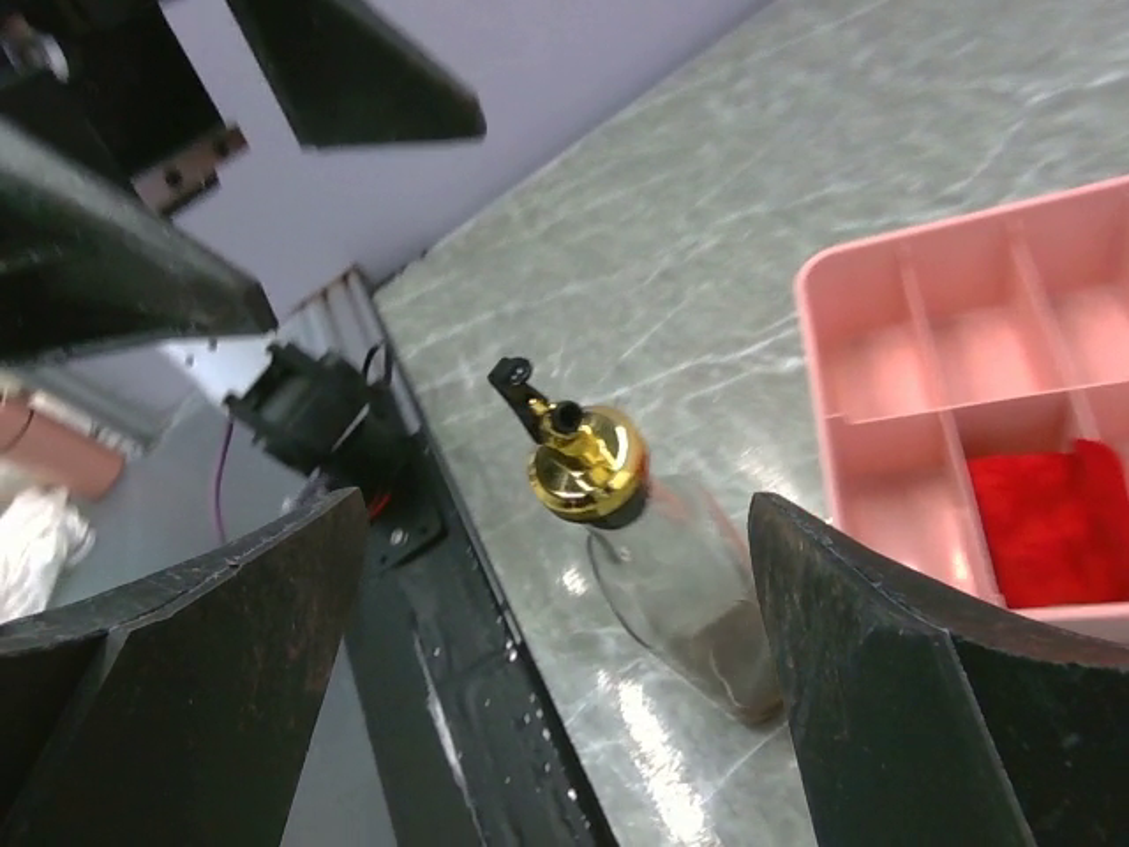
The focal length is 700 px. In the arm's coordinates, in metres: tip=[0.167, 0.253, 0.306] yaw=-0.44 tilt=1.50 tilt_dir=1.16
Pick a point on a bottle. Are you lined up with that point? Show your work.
Bottle: at (680, 574)
Spot straight below the gripper: (800, 745)
Offset right in the image ≈ -0.003 m
Offset up in the image ≈ 0.024 m
Image right, in the arm's axes = (cos(yaw), sin(yaw)) = (cos(-0.44), sin(-0.44)) = (0.905, -0.426)
Image up, in the arm's axes = (-sin(yaw), cos(yaw)) = (0.426, 0.905)
Move = offset right × image right + offset up × image up = -0.003 × (0.905, -0.426) + 0.024 × (0.426, 0.905) = (0.008, 0.023) m
New position = tip + move = (0.167, 0.253) + (0.008, 0.023) = (0.175, 0.276) m
Distance to move = √(0.008² + 0.023²) = 0.024 m
Lined up (within 0.02 m)? 0.024 ≥ 0.02, so no
